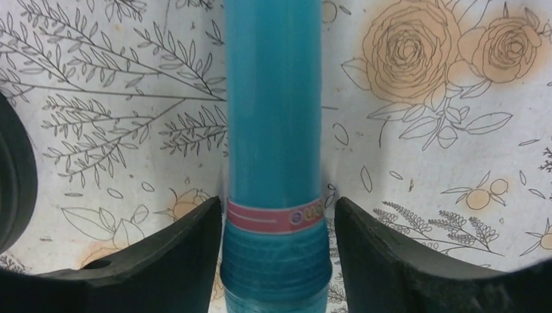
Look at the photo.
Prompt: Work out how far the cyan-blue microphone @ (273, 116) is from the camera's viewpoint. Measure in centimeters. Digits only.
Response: 11.5

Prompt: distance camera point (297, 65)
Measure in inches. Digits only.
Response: 4.5

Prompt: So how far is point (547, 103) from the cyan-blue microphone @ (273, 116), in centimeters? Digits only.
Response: 12.2

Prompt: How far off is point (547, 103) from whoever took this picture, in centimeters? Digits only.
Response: 14.0

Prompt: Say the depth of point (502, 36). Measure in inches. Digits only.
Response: 5.2

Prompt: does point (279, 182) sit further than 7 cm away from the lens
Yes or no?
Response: Yes

